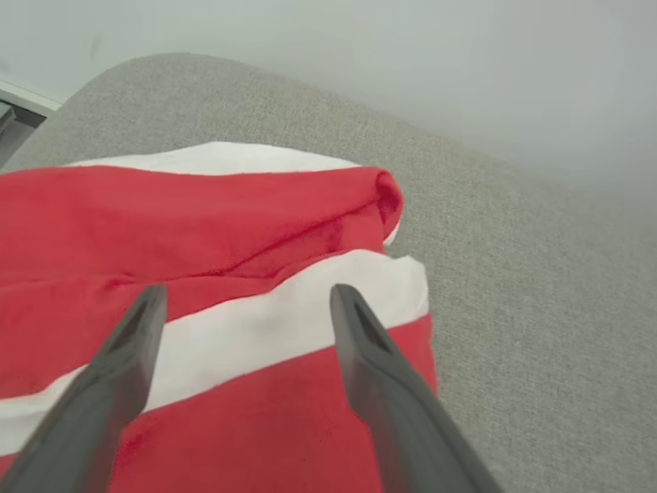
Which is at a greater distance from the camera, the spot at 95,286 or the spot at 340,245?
spot at 340,245
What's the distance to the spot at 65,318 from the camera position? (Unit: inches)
4.6
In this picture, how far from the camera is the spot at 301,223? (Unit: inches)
6.2
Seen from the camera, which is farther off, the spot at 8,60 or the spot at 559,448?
spot at 8,60
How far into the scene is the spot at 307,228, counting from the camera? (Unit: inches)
6.3
